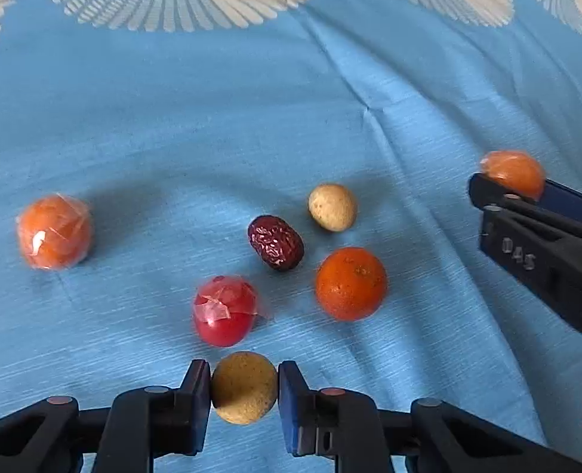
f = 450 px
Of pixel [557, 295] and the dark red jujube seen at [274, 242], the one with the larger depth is the dark red jujube seen at [274, 242].
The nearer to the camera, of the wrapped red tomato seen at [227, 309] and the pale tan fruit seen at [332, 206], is the wrapped red tomato.
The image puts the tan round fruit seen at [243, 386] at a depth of 132 millimetres.
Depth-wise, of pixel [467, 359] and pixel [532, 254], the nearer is pixel [532, 254].
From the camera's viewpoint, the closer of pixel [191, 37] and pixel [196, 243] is pixel [196, 243].
